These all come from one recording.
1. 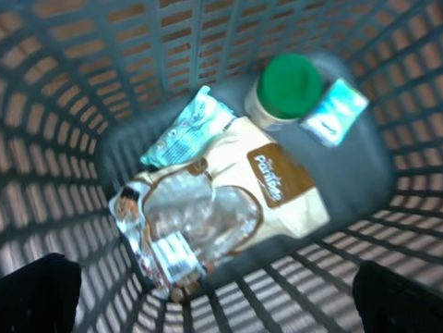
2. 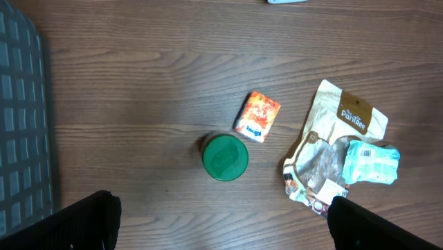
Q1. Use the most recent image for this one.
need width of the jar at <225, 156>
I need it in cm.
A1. Just about 6.6cm.

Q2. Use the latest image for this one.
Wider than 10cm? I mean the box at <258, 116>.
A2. Nope.

